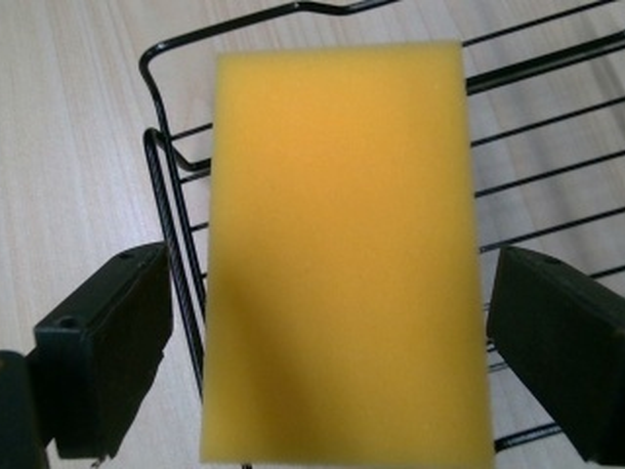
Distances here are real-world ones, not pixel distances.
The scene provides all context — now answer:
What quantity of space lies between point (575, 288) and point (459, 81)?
0.070 metres

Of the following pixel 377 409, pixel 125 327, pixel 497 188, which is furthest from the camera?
pixel 497 188

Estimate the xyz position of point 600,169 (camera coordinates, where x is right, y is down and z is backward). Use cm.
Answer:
(11.7, -2.7, -17.8)

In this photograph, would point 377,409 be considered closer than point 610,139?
Yes

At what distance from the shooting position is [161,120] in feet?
0.508

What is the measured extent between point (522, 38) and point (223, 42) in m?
0.133

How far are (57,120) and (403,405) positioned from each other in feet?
0.639

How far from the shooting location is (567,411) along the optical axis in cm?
7.2

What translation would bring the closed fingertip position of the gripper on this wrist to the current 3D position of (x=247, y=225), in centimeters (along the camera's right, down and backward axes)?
(-2.0, -0.9, 0.2)

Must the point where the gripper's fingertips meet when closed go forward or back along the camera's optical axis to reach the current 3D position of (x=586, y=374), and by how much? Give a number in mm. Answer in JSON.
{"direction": "back", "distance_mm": 45}

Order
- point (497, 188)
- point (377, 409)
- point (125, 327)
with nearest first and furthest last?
point (125, 327), point (377, 409), point (497, 188)

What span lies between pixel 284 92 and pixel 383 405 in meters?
0.085

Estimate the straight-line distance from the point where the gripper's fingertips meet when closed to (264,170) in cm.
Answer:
2.8

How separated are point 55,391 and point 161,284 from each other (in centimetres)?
2.4

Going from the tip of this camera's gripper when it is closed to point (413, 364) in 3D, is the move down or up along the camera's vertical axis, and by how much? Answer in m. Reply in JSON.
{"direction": "down", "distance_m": 0.025}

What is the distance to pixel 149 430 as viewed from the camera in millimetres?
169

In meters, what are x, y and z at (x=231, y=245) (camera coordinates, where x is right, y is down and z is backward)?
(-0.021, 0.003, -0.110)

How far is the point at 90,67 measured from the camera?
198 mm

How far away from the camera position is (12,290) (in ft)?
0.596

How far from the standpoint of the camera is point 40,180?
0.190 metres

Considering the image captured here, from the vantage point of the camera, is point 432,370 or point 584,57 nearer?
point 432,370

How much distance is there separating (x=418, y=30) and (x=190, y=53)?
0.105 meters

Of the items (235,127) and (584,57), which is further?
(584,57)

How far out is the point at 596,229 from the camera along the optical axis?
0.574 feet

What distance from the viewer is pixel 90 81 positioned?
0.197 meters

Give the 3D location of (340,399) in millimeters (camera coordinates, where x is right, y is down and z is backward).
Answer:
(7, 39, -102)

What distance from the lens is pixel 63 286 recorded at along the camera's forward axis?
0.181m
